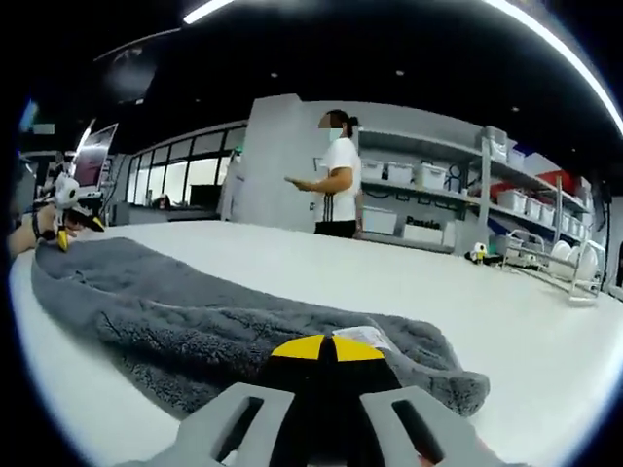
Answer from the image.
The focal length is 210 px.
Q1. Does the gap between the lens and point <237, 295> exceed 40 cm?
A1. no

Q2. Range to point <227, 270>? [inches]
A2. 12.3 in

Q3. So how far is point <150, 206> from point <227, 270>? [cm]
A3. 276.6 cm

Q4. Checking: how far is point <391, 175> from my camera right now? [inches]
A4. 80.3 in

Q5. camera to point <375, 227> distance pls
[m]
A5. 2.244 m

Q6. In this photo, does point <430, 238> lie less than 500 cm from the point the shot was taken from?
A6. yes

